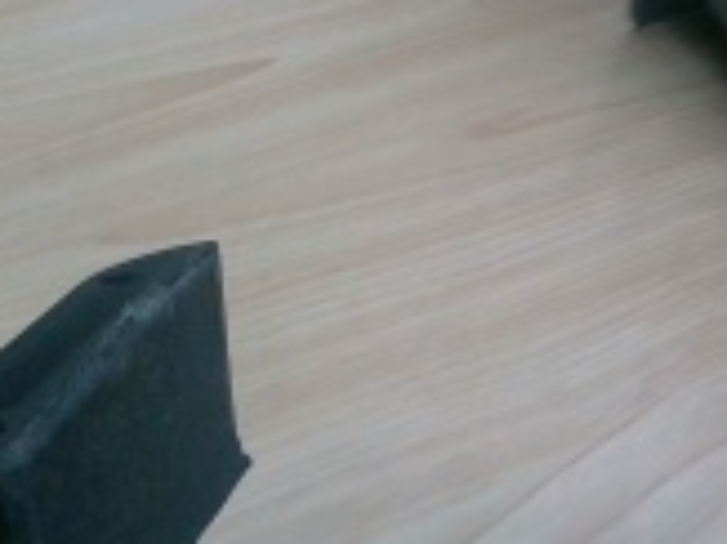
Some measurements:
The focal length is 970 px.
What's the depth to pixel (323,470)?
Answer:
0.180m.
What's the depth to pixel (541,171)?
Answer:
0.233m.
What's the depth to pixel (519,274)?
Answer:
0.210m.
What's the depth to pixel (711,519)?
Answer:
0.165m.
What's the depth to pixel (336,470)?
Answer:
0.179m.
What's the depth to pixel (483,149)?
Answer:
0.241m.
